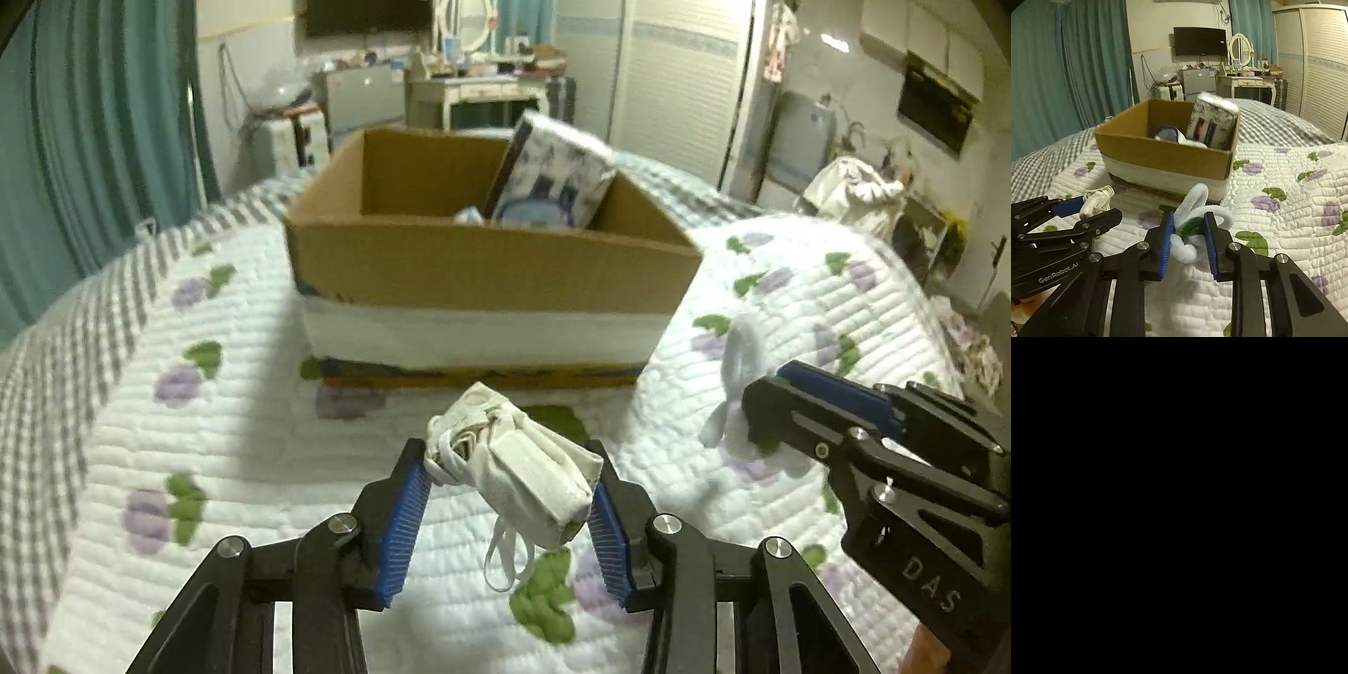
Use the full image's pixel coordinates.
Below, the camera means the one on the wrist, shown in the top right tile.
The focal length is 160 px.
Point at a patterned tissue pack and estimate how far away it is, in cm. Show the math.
Location: (1212, 122)
Opposite edges: (1190, 115), (1236, 128)
Size in the image = √((1236 − 1190)² + (128 − 115)²) = 48 px
True size ≈ 9.0 cm
Depth = focal length × true size / size in the image = 160 × 9.0 / 48 = 30.0 cm
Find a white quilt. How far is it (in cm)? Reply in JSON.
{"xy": [1305, 207], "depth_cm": 18.9}
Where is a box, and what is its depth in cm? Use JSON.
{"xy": [1163, 155], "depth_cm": 20.0}
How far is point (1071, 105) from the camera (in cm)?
152.6
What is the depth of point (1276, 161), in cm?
31.7
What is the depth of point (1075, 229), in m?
0.096
